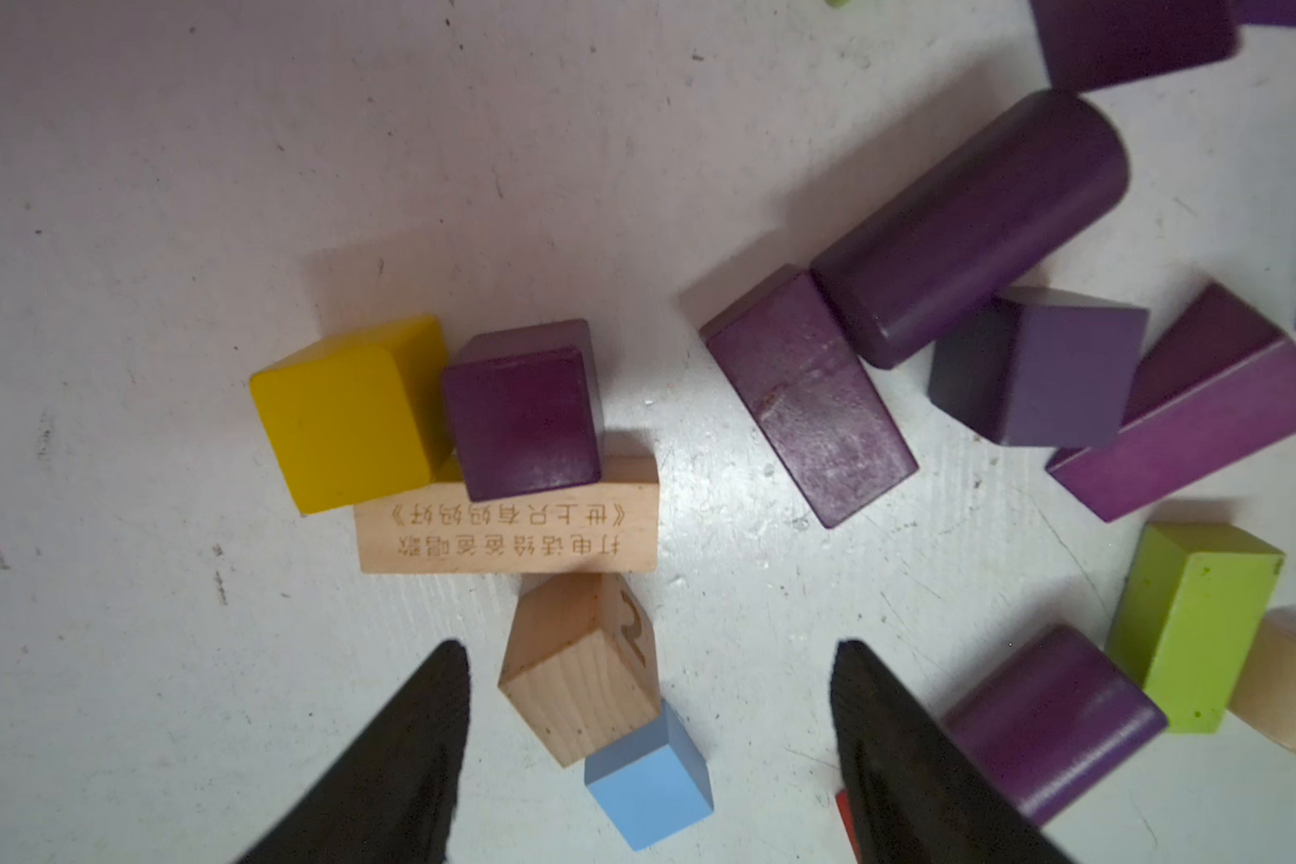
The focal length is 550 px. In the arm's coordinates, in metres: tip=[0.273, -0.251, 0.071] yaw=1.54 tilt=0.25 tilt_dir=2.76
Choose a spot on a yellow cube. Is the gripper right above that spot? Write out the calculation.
Yellow cube: at (347, 400)
Where the gripper would land: (633, 534)
Gap right in the image ≈ -0.057 m
Gap up in the image ≈ 0.039 m
Image right, in the arm's axes = (cos(yaw), sin(yaw)) = (cos(1.54), sin(1.54)) = (0.031, 1.000)
Image up, in the arm's axes = (-sin(yaw), cos(yaw)) = (-1.000, 0.031)
Move = gap right × image right + gap up × image up = -0.057 × (0.031, 1.000) + 0.039 × (-1.000, 0.031) = (-0.041, -0.056) m
Goal = tip + move = (0.273, -0.251) + (-0.041, -0.056) = (0.232, -0.307) m
Length of the move = √((-0.041)² + (-0.056)²) = 0.069 m
Lined up (within 0.02 m)? 0.069 ≥ 0.02, so no
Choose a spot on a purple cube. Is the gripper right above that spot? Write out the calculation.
Purple cube: at (780, 349)
Where the gripper would land: (633, 534)
Gap right in the image ≈ 0.035 m
Gap up in the image ≈ 0.044 m
Image right, in the arm's axes = (cos(yaw), sin(yaw)) = (cos(1.54), sin(1.54)) = (0.031, 1.000)
Image up, in the arm's axes = (-sin(yaw), cos(yaw)) = (-1.000, 0.031)
Move = gap right × image right + gap up × image up = 0.035 × (0.031, 1.000) + 0.044 × (-1.000, 0.031) = (-0.043, 0.036) m
Goal = tip + move = (0.273, -0.251) + (-0.043, 0.036) = (0.230, -0.215) m
Length of the move = √((-0.043)² + 0.036²) = 0.056 m
Lined up (within 0.02 m)? 0.056 ≥ 0.02, so no
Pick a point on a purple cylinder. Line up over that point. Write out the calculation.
Purple cylinder: at (1059, 718)
Where the gripper would land: (633, 534)
Gap right in the image ≈ 0.118 m
Gap up in the image ≈ -0.055 m
Image right, in the arm's axes = (cos(yaw), sin(yaw)) = (cos(1.54), sin(1.54)) = (0.031, 1.000)
Image up, in the arm's axes = (-sin(yaw), cos(yaw)) = (-1.000, 0.031)
Move = gap right × image right + gap up × image up = 0.118 × (0.031, 1.000) + (-0.055) × (-1.000, 0.031) = (0.059, 0.116) m
Goal = tip + move = (0.273, -0.251) + (0.059, 0.116) = (0.332, -0.135) m
Length of the move = √(0.059² + 0.116²) = 0.130 m
Lined up to begin with (within 0.02 m)? 0.130 ≥ 0.02, so no
